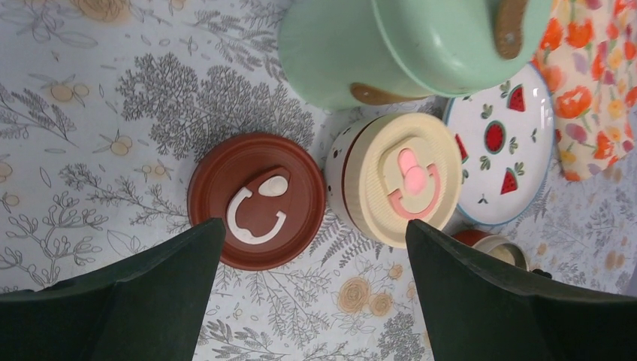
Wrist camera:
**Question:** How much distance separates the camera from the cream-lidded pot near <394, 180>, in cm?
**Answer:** about 26.2 cm

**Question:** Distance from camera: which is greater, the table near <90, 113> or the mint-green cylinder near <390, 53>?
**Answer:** the table

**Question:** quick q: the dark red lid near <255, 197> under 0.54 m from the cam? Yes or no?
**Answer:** yes

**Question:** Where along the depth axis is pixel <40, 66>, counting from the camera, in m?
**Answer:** about 0.205 m

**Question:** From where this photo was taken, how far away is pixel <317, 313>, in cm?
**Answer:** about 32.2 cm

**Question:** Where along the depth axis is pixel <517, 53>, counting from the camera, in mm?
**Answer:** about 161 mm

